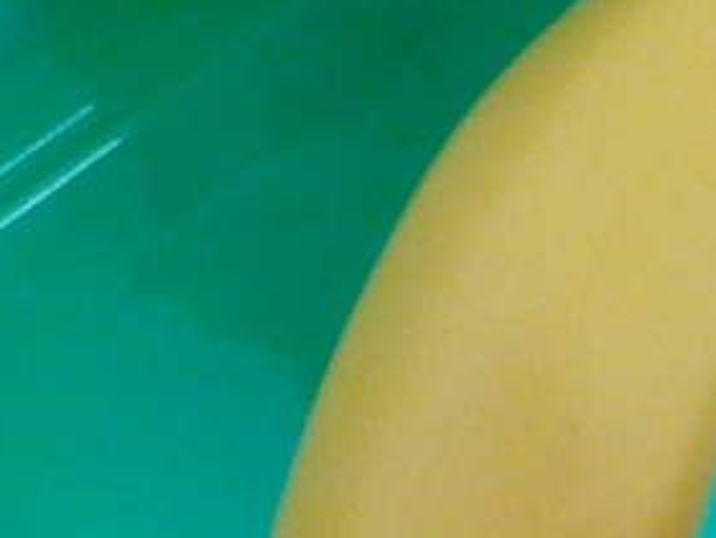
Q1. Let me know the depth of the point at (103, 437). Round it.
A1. About 26 cm

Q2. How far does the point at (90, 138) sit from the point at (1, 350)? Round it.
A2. About 4 cm

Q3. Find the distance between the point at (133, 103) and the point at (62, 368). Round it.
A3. About 4 cm

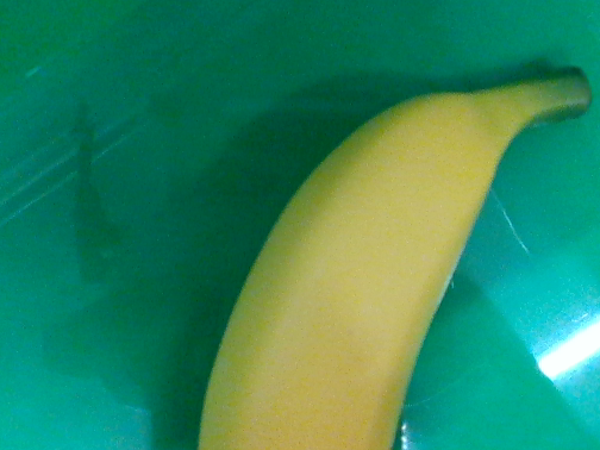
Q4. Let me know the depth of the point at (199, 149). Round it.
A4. About 14 cm

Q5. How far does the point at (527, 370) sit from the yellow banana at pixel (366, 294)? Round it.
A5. About 6 cm

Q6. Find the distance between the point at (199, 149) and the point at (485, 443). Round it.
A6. About 9 cm

